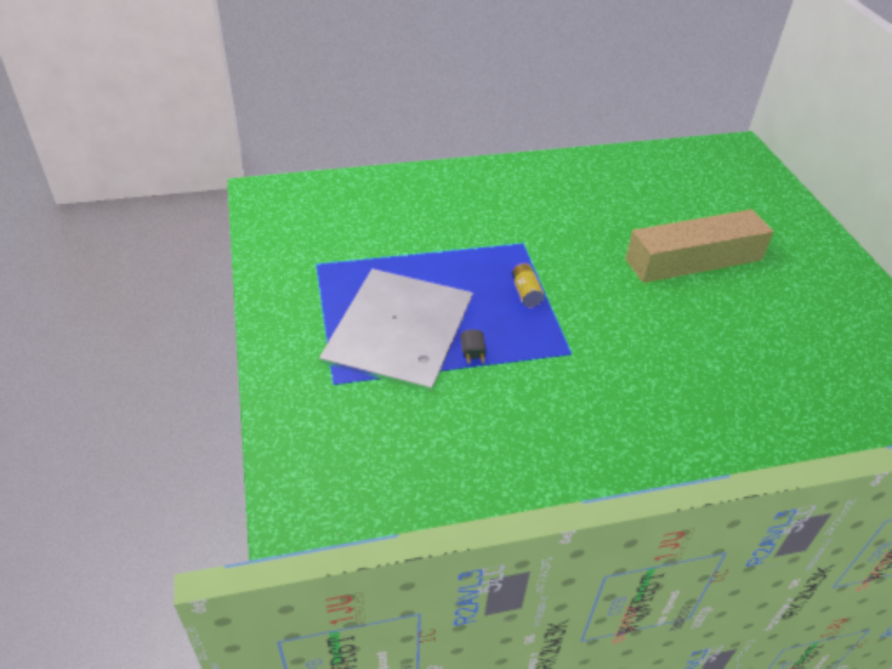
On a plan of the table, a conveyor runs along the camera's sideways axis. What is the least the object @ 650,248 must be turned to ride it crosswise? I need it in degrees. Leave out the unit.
70
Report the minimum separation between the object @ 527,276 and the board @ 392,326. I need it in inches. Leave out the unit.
2.6
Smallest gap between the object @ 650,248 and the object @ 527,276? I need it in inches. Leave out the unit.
6.4
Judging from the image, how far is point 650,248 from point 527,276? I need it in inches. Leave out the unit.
7.5
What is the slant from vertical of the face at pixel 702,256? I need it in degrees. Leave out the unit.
0
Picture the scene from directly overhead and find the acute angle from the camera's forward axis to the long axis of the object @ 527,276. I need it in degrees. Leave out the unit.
14
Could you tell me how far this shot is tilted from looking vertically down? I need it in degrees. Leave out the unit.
45
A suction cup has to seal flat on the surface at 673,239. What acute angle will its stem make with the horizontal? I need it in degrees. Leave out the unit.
89
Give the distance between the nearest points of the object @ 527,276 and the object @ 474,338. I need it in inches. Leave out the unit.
3.5
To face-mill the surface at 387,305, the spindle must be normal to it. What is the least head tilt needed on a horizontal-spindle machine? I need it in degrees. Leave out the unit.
90
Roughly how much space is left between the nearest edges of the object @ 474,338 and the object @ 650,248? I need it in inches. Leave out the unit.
11.1
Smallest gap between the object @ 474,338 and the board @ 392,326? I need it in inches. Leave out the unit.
0.3
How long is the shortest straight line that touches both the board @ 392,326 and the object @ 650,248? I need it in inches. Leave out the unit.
10.3
